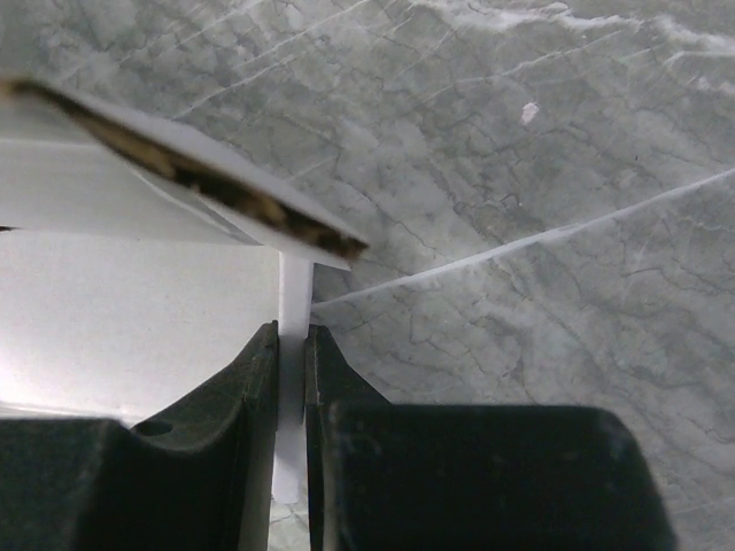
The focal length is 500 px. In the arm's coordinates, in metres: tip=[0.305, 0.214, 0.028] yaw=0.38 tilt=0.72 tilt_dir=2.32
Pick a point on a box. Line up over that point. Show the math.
Box: at (106, 299)
Where the gripper would land: (303, 328)
Gap right in the image: about -0.070 m
Gap up in the image: about 0.005 m
Image right, in the arm's axes = (cos(yaw), sin(yaw)) = (cos(0.38), sin(0.38)) = (0.929, 0.371)
Image up, in the arm's axes = (-sin(yaw), cos(yaw)) = (-0.371, 0.929)
Move = gap right * image right + gap up * image up = -0.070 * (0.929, 0.371) + 0.005 * (-0.371, 0.929) = (-0.067, -0.021) m
Goal = tip + move = (0.305, 0.214) + (-0.067, -0.021) = (0.238, 0.193) m
Length of the move = sqrt((-0.067)^2 + (-0.021)^2) = 0.070 m
Lined up before the move (within 0.02 m)? 0.070 >= 0.02, so no
